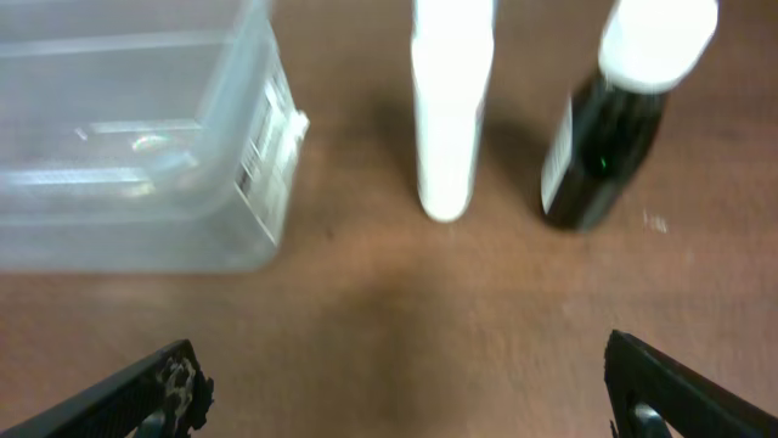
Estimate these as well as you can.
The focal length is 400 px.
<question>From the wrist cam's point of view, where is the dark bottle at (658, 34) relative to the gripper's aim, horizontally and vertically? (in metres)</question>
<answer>right 0.085 / up 0.072</answer>
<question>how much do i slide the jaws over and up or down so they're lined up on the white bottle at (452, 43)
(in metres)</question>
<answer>right 0.024 / up 0.069</answer>
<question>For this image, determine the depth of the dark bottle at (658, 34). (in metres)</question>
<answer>0.122</answer>
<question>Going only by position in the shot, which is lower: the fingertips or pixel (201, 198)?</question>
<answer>the fingertips</answer>
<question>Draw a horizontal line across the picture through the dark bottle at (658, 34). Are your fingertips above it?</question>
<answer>no</answer>
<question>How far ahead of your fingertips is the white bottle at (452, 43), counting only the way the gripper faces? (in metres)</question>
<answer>0.084</answer>
